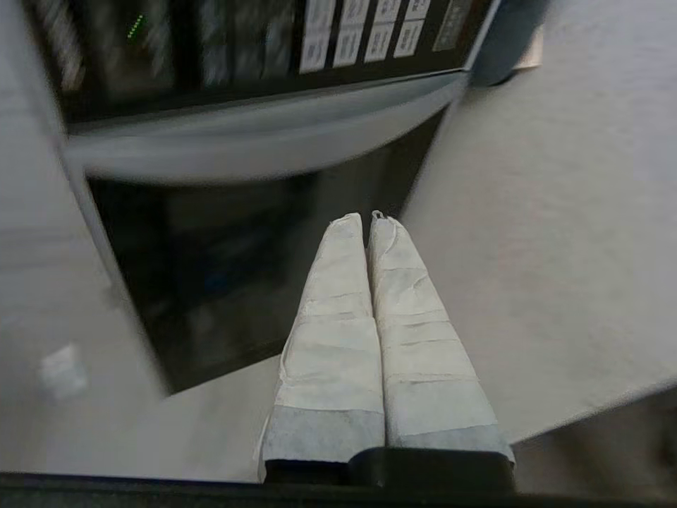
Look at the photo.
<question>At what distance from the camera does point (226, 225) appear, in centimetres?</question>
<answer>33.0 centimetres</answer>
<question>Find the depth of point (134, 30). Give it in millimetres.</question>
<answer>188 millimetres</answer>
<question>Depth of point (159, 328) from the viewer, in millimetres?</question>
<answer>386 millimetres</answer>
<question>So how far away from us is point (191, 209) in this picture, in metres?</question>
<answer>0.302 metres</answer>
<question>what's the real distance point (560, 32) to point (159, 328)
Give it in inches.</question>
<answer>14.4 inches</answer>
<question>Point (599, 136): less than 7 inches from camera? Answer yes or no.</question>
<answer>no</answer>
